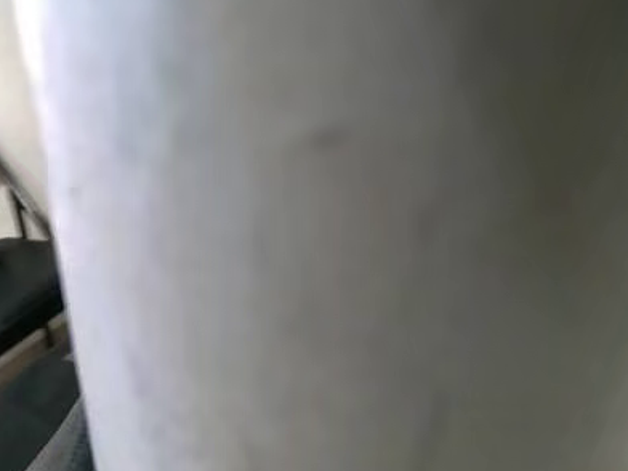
> From the camera, how far is point x=475, y=125?
Approx. 5.3 cm.
> Could you estimate how far point x=611, y=221 is from the camera?
Approx. 5.6 cm.
> What is the depth value of point x=212, y=334?
Approx. 5.6 cm.
